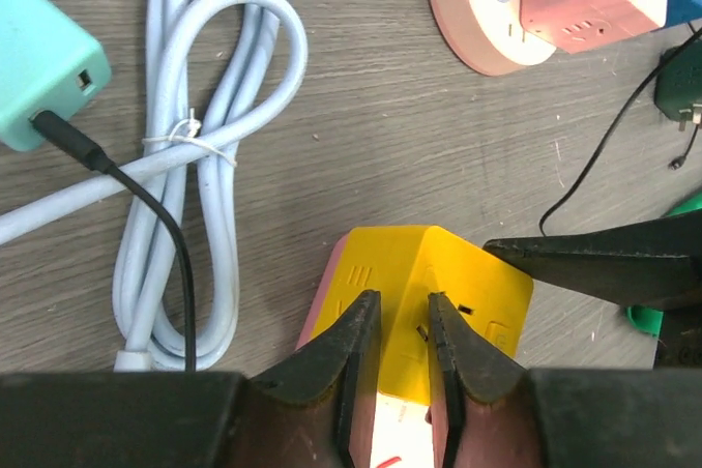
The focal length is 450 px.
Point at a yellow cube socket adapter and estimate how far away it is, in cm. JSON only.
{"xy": [406, 261], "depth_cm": 15.0}
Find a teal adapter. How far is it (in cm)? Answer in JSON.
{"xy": [40, 69], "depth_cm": 12.7}
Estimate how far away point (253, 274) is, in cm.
20.5
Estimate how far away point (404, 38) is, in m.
0.248
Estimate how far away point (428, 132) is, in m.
0.264
